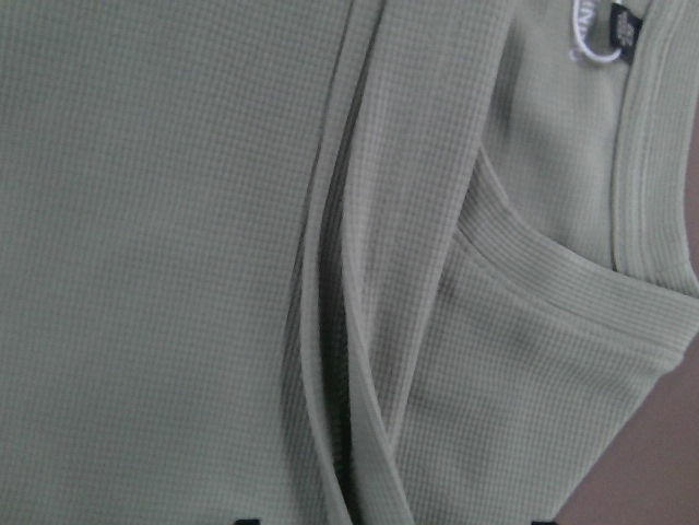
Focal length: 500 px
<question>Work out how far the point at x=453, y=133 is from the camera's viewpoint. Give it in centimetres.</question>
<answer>roughly 15.6 centimetres</answer>
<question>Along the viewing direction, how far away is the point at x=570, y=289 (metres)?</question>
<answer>roughly 0.167 metres</answer>
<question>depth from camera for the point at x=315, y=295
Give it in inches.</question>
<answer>roughly 6.2 inches</answer>
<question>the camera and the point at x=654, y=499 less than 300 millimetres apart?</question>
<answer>yes</answer>
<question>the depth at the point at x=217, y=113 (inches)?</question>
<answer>roughly 5.8 inches</answer>
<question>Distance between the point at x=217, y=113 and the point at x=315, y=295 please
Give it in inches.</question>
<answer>roughly 2.4 inches</answer>
